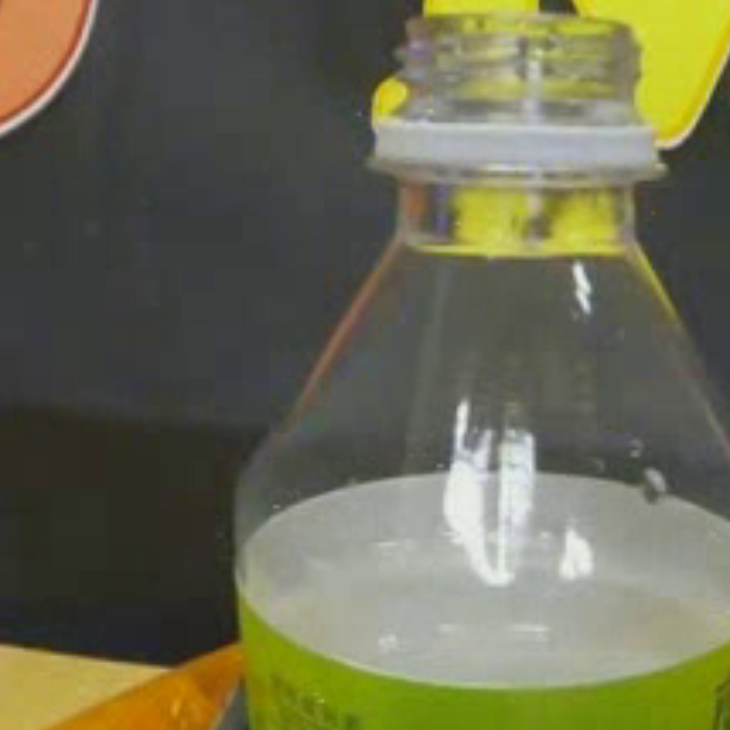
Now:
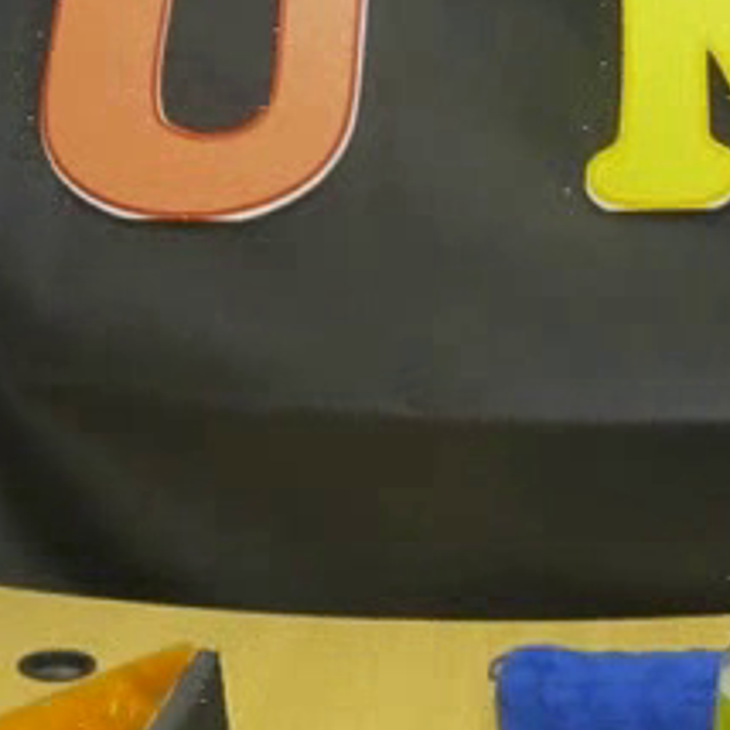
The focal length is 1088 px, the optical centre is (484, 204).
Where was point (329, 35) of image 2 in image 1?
out of view
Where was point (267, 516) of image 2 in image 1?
out of view
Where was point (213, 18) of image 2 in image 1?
out of view
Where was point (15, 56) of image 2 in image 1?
out of view
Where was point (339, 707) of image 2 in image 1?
out of view
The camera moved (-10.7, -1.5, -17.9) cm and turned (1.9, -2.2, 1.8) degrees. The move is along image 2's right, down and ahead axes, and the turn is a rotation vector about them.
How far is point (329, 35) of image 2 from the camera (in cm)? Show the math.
In image 1: out of view, so can't triangulate
Depth ≈ 76.1 cm
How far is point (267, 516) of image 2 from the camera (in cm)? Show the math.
In image 1: out of view, so can't triangulate
Depth ≈ 73.1 cm
